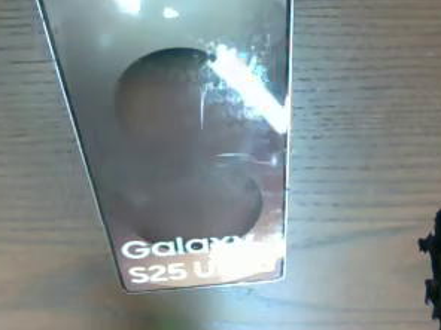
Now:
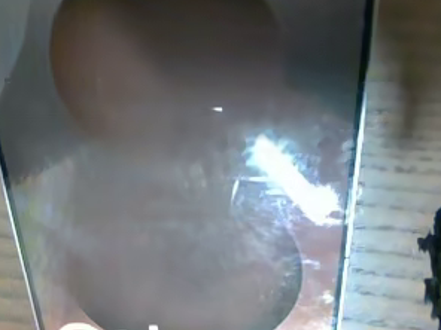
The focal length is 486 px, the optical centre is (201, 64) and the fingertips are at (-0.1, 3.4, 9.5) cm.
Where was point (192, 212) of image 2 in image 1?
[198, 174]
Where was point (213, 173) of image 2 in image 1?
[209, 152]
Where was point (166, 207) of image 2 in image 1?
[183, 172]
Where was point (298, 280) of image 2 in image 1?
[260, 203]
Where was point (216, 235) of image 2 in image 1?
[212, 184]
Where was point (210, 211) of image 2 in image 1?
[208, 172]
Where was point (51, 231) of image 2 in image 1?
[115, 191]
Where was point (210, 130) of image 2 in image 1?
[206, 131]
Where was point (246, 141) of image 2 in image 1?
[225, 136]
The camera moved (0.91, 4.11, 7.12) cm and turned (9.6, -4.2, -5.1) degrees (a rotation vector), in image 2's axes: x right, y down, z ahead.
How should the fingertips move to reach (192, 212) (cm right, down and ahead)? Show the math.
In image 1: (198, 174)
Lens distortion: small
Without the rotation = (198, 174) rotated by (-9.6, 4.2, 5.1) degrees = (220, 265)
Parallax in y = 265 − 212 = 53 px
Pixels from centre = 265 − 64 = 201 px
Depth = (focal length × move down − pixels from centre × move ahead) / parallax = (486 × 4.11 − 201 × 7.12) / 53 = (1997.46 − 1431.12) / 53 = 566.34 / 53 = 10.7 cm
Right of the camera = (x − centre x) × depth / focal length = (192 − 201) × 10.7 / 486 = -0.2 cm
Down from the camera = (y − centre y) × depth / focal length = (212 − 64) × 10.7 / 486 = 3.3 cm
From the fingertips = (right, down, depth) − fingertips = (-0.2, 3.3, 10.7) − (-0.1, 3.4, 9.5) = (-0.1, -0.1, 1.2) cm
Would the fingertips close on that exact spot? maybe
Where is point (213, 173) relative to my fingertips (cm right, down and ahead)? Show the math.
In image 1: (209, 152)
Lens distortion: small
Without the rotation = (209, 152) rotated by (-9.6, 4.2, 5.1) degrees = (234, 242)
Parallax in y = 242 − 173 = 69 px
Pixels from centre = 242 − 64 = 178 px
Depth = (focal length × move down − pixels from centre × move ahead) / parallax = (486 × 4.11 − 178 × 7.12) / 69 = (1997.46 − 1267.36) / 69 = 730.1 / 69 = 10.6 cm
Right of the camera = (x − centre x) × depth / focal length = (213 − 201) × 10.6 / 486 = 0.3 cm
Down from the camera = (y − centre y) × depth / focal length = (173 − 64) × 10.6 / 486 = 2.4 cm
From the fingertips = (right, down, depth) − fingertips = (0.3, 2.4, 10.6) − (-0.1, 3.4, 9.5) = (0.4, -1.0, 1.1) cm
Would the fingertips close on that exact spot? maybe
